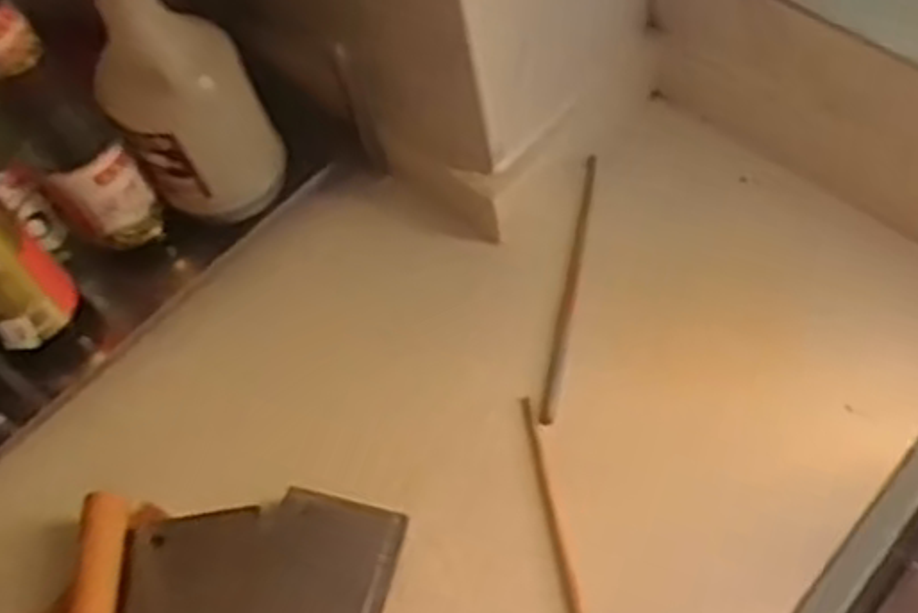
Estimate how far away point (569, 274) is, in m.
0.79
